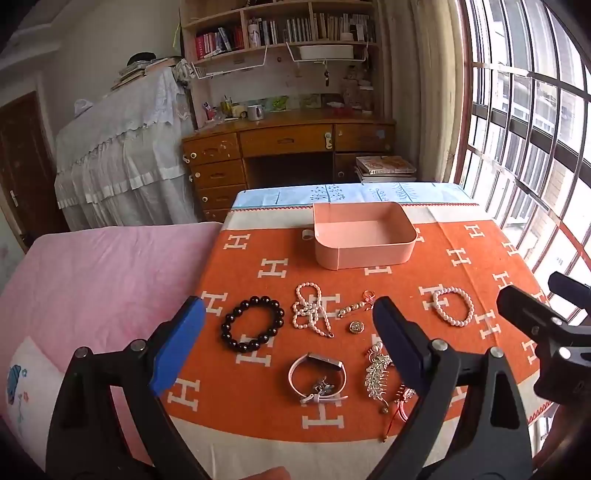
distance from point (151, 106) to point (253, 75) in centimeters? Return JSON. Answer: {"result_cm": 74.2}
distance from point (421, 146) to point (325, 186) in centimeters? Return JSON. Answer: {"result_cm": 61.5}
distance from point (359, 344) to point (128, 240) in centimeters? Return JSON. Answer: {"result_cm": 84.3}
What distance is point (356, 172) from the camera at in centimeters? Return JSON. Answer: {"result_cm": 105.6}
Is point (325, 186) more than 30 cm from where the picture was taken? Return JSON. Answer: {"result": true}
